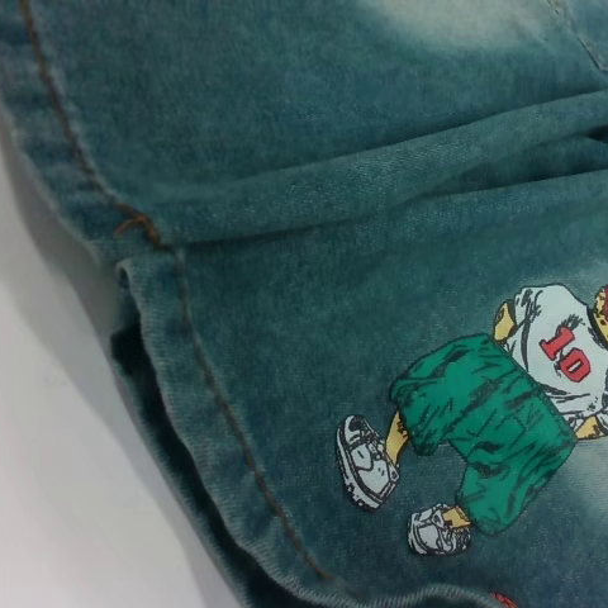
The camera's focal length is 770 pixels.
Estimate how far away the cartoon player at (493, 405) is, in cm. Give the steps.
True size ≈ 5.6 cm
Edge pixels: (446, 346), (550, 477)
Size in the image = sqrt((550 - 446)^2 + (477 - 346)^2) = 167 px
Depth = focal length * true size / size in the image = 770 * 5.6 / 167 = 25.8 cm
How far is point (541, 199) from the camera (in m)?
0.267
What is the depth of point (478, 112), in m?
0.295
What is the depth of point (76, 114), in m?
0.193
